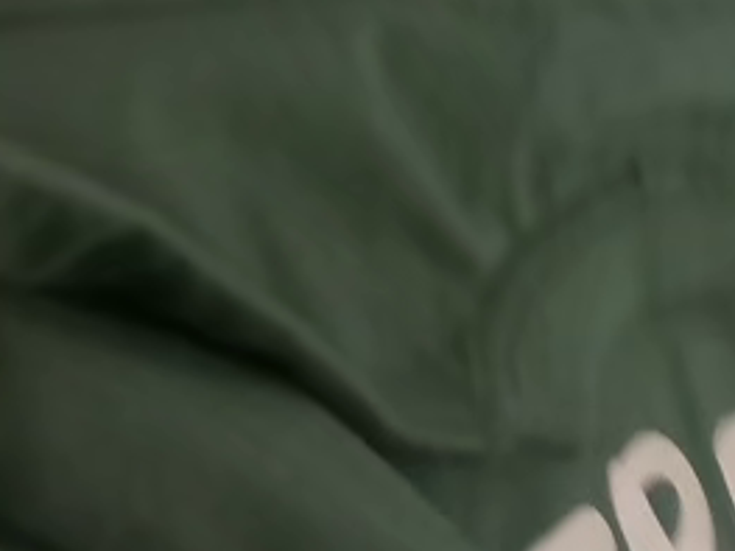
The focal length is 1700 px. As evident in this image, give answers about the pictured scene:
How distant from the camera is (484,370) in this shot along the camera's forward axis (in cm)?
29.9

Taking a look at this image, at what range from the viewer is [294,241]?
0.897 feet

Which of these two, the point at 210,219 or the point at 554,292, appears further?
the point at 554,292

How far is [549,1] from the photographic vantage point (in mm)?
362

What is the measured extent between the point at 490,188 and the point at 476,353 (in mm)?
38

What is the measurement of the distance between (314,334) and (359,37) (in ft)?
0.23

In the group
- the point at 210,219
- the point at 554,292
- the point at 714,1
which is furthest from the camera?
the point at 714,1

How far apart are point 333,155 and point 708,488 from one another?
0.12m

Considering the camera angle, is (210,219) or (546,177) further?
(546,177)

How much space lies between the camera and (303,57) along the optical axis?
29.3 centimetres

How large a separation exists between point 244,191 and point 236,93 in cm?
1.7

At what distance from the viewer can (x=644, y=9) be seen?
395 mm

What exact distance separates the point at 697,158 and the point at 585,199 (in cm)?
5.5

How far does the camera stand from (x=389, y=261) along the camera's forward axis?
291 mm

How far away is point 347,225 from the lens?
0.28 m

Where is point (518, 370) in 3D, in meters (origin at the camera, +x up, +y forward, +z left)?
(-0.017, 0.306, -0.027)

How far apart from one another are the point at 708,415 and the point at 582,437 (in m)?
0.05

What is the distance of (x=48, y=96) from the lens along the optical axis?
244 mm

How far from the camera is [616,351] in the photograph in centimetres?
34.3

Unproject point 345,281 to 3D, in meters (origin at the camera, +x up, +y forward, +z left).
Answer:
(-0.001, 0.280, 0.004)

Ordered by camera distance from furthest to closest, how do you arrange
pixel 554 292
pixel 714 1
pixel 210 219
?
pixel 714 1 > pixel 554 292 > pixel 210 219

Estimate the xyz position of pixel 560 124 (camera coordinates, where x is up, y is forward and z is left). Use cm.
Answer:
(3.1, 34.6, -3.9)
